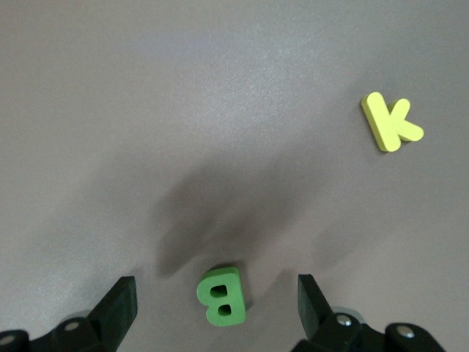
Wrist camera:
jaw tip to the rounded green foam letter seen at (x=218, y=289) distance - 0.2 inches
